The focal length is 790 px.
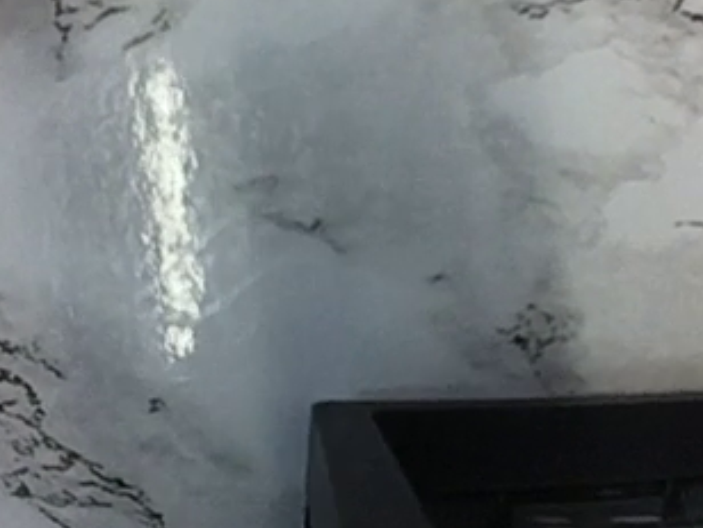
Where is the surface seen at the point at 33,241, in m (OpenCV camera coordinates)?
(-0.040, -0.003, 0.094)

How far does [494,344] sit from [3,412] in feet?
0.210

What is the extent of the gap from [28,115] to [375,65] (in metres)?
0.045

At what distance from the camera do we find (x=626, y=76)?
10.1cm

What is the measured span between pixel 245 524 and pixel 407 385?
0.028 m

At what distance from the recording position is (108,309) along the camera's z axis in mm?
95

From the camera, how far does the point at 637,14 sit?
101 mm

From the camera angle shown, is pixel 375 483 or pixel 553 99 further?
pixel 553 99

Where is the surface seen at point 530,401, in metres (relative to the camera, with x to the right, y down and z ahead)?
(0.022, 0.017, 0.096)

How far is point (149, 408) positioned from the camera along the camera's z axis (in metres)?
0.096

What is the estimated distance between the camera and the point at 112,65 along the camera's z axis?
0.311 feet

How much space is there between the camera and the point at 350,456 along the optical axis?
0.249 feet

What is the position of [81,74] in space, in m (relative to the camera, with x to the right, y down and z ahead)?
(-0.035, -0.024, 0.095)

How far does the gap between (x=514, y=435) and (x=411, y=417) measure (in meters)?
0.013

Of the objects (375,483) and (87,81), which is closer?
(375,483)

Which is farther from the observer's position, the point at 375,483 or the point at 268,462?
the point at 268,462

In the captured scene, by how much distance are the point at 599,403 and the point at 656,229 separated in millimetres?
25

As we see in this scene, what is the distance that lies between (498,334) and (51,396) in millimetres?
58

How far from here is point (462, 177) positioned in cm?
9.9

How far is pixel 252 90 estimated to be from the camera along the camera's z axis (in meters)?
0.096

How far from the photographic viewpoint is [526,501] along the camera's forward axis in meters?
0.097
